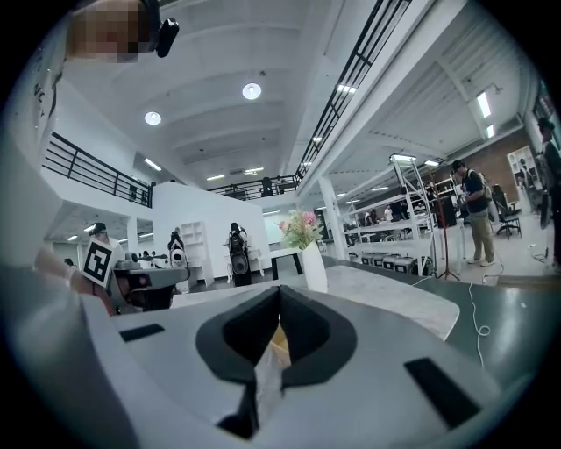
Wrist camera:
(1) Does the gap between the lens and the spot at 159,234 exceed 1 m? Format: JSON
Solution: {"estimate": true}
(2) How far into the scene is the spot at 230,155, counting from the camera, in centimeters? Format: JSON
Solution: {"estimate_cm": 645.2}
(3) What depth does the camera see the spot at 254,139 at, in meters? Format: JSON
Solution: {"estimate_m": 5.792}
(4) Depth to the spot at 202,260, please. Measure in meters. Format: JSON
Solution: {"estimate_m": 3.241}
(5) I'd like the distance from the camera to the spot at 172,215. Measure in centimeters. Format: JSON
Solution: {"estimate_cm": 337.6}
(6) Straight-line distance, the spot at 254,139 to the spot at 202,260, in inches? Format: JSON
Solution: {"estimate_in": 225.1}
